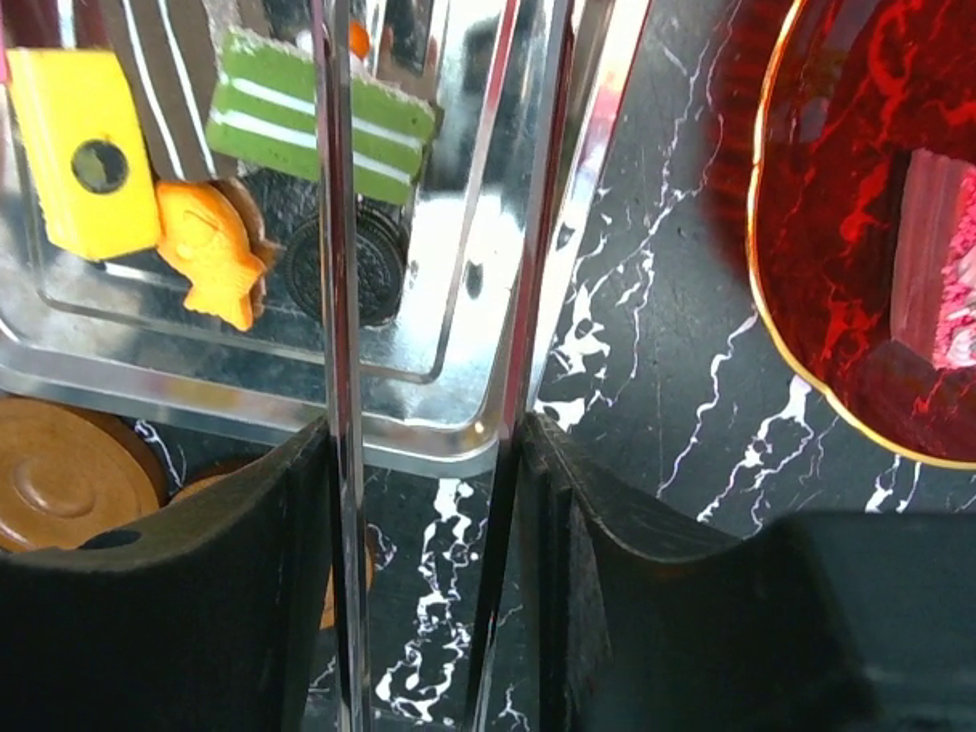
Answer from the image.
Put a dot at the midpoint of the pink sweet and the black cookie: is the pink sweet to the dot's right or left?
right
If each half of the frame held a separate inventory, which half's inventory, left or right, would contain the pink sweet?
right
